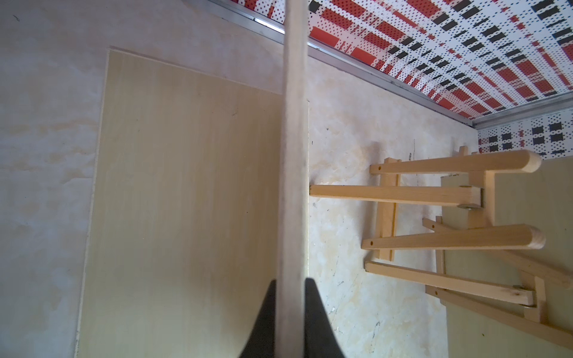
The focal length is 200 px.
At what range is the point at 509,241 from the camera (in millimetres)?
188

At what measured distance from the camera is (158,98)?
27.8 cm

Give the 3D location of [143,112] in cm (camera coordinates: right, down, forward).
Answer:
(-19.5, -8.2, 26.9)

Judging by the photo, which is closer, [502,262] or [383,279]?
[502,262]

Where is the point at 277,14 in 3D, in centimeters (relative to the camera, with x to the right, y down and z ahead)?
(-2.5, -29.8, 39.3)

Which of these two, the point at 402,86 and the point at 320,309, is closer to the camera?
the point at 320,309

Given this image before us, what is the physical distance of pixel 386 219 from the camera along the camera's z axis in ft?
1.283

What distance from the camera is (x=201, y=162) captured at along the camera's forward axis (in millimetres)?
294

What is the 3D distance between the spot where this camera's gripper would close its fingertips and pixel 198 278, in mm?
238

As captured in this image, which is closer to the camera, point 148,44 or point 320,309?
point 320,309

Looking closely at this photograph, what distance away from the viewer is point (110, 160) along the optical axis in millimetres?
250

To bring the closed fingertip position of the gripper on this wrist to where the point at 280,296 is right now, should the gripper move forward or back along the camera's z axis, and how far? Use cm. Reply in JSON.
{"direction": "back", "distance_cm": 3.1}

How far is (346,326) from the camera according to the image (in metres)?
0.391

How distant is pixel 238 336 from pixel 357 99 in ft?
1.547

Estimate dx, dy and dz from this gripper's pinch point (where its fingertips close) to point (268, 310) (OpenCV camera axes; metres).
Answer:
(-0.008, -0.005, -0.022)

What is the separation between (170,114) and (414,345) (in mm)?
671

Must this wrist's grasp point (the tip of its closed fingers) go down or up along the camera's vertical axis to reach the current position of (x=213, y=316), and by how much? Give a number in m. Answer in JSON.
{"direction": "down", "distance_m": 0.134}

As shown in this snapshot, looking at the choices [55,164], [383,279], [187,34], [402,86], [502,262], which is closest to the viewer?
[55,164]

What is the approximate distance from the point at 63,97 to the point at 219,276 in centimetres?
28.2

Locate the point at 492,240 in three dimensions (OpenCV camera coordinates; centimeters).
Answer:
(20.3, 5.9, 20.1)

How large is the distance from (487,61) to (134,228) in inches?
30.71

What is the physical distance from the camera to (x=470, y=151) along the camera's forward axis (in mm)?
664

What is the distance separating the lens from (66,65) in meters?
0.240

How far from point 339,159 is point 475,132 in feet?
2.038

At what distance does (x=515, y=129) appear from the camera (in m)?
0.656

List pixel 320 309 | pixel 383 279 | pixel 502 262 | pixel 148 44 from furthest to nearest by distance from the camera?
1. pixel 383 279
2. pixel 502 262
3. pixel 148 44
4. pixel 320 309

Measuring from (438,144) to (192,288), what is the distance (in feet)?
2.251
